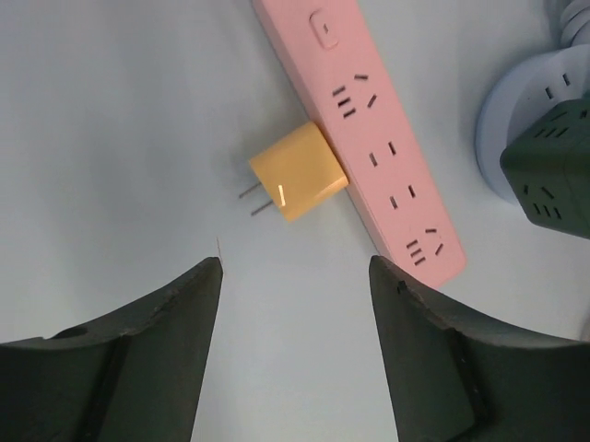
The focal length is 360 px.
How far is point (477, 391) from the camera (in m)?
0.061
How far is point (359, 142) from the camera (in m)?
0.197
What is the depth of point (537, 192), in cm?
18.5
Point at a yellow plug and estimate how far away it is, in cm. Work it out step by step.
Pixel: (297, 173)
Edge pixels: (279, 140), (320, 203)
Apparent size = √((320 - 279)² + (203 - 140)²) = 75 px
Actual size ≈ 4.2 cm
Distance = focal length × actual size / apparent size = 360 × 4.2 / 75 = 20.2 cm
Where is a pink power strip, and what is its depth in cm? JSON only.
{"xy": [378, 138], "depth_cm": 19.8}
